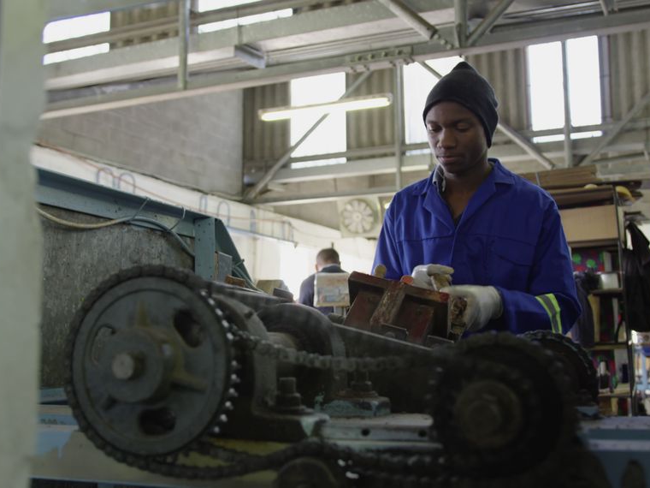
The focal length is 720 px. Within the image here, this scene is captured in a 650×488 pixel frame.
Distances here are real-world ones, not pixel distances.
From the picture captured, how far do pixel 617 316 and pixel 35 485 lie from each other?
22.5 ft

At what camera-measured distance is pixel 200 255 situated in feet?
12.5

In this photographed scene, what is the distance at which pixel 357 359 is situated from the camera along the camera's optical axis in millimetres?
1514

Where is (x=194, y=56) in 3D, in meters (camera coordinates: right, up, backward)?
(-1.65, 2.37, -9.08)

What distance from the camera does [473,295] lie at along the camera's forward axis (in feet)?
8.23

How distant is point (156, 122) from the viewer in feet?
39.5

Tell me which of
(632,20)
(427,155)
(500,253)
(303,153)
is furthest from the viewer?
(303,153)

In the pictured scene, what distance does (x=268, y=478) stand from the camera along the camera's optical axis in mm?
1460

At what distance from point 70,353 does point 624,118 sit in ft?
38.8

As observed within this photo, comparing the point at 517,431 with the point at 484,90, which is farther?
the point at 484,90

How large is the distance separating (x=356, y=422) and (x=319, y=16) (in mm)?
7421

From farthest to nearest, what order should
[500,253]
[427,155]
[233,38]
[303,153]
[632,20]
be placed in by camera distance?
[303,153] → [427,155] → [233,38] → [632,20] → [500,253]

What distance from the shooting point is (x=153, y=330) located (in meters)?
1.44

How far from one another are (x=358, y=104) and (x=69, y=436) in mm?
8429

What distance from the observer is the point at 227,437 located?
1.59 meters

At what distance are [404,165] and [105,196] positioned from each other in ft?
31.6

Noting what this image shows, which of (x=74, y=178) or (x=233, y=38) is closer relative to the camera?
(x=74, y=178)

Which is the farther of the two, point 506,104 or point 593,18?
point 506,104

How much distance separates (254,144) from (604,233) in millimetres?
8563

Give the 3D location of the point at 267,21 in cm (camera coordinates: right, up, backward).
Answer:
(-68, 262, -851)

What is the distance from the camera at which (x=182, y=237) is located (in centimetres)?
374

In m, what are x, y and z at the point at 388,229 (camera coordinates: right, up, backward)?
(0.30, 0.07, -3.36)

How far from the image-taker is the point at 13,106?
35.7 inches
